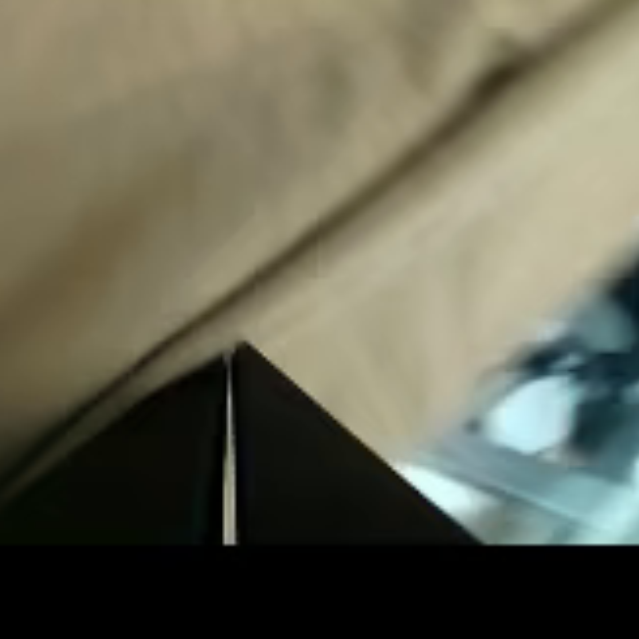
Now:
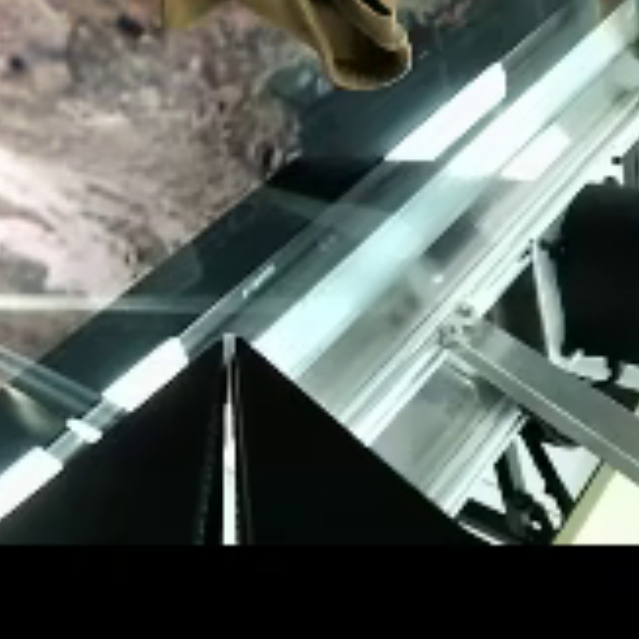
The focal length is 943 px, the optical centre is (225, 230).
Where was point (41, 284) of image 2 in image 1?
out of view
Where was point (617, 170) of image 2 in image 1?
out of view
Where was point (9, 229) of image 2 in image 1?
out of view
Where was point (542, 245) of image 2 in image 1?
out of view
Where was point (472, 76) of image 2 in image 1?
out of view
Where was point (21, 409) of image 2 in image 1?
out of view
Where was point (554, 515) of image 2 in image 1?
out of view
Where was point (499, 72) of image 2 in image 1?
out of view
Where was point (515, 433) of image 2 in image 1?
out of view
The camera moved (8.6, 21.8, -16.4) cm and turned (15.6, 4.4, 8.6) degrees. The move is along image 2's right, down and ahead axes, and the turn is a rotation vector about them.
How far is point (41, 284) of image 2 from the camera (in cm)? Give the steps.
Same point in image 1: out of view, so can't triangulate
Estimated depth ~ 43.3 cm
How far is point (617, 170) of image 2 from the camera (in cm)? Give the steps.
Same point in image 1: out of view, so can't triangulate
Estimated depth ~ 79.2 cm
